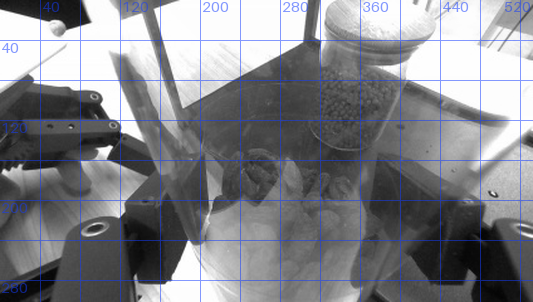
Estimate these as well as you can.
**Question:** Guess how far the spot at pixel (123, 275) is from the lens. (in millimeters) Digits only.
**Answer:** 51

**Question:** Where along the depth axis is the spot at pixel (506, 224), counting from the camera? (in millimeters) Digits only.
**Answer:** 64

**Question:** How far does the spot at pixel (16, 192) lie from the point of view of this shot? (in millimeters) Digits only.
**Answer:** 180

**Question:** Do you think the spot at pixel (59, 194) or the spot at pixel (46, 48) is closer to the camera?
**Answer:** spot at pixel (46, 48)

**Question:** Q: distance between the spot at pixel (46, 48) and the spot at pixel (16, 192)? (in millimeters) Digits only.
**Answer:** 126

